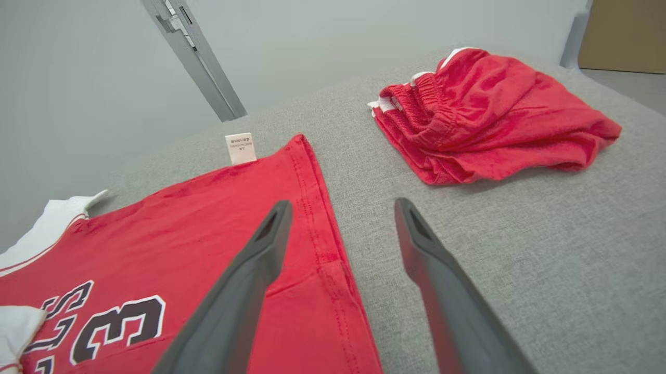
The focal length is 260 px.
Operator: Distance of pixel 150,34 from the lens? I need it in cm.
Robot: 53.8 cm
Operator: Of pixel 561,165 and pixel 417,19, which lies nearer to the camera?
Robot: pixel 561,165
Operator: Distance of pixel 327,101 from the lens? I need it in cm.
Robot: 36.3 cm
Operator: Which has the lower depth value, pixel 58,330 or pixel 531,41?
Robot: pixel 58,330
